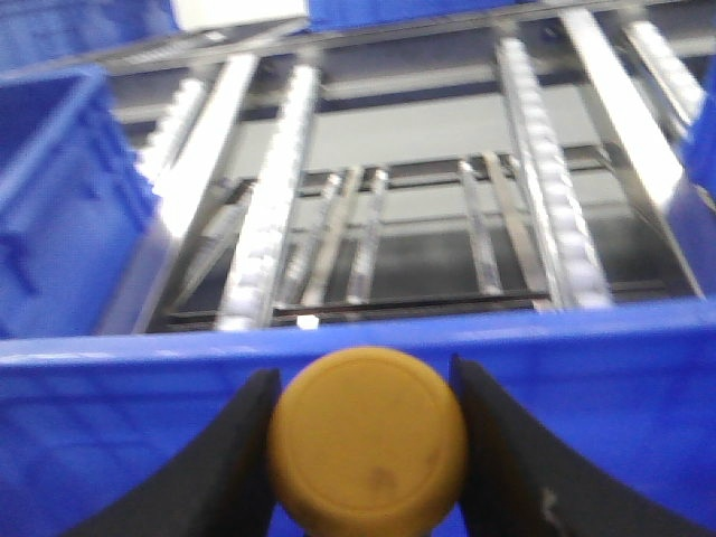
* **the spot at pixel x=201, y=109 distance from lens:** 32.7 inches
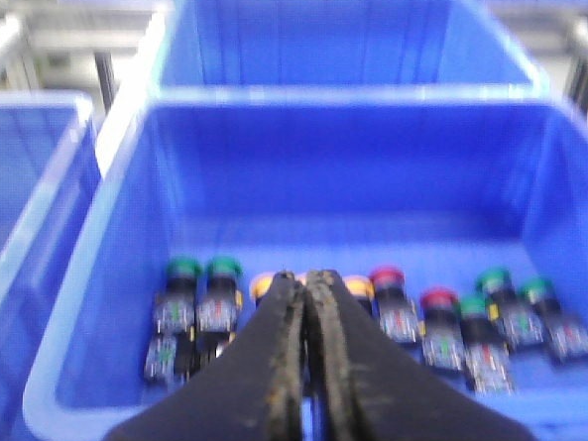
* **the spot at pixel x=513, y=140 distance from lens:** 20.3 inches
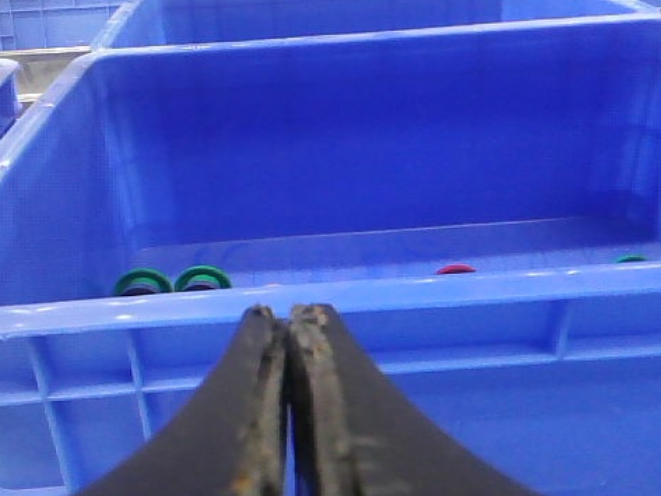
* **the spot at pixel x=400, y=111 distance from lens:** 19.9 inches
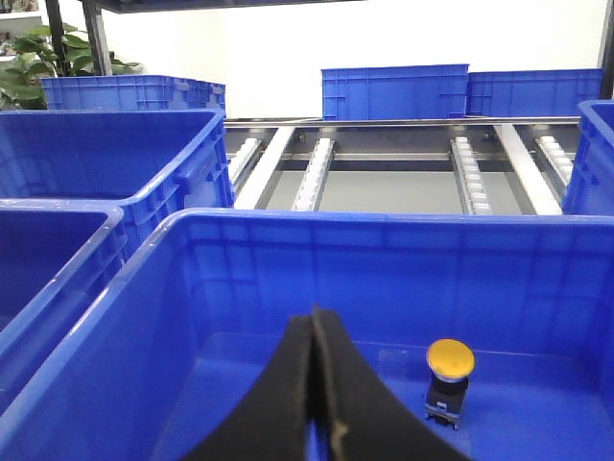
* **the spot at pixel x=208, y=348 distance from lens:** 20.9 inches
